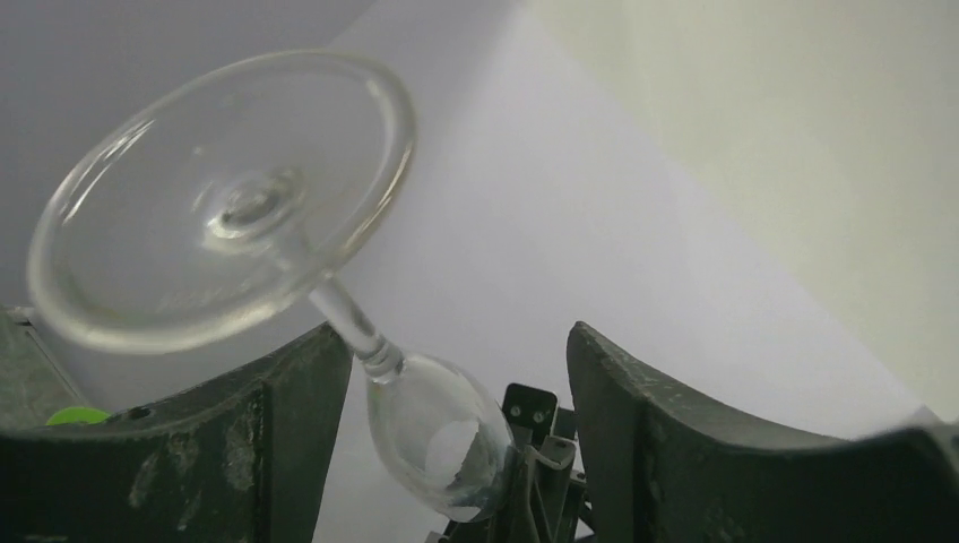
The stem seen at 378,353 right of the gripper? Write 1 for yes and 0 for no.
0
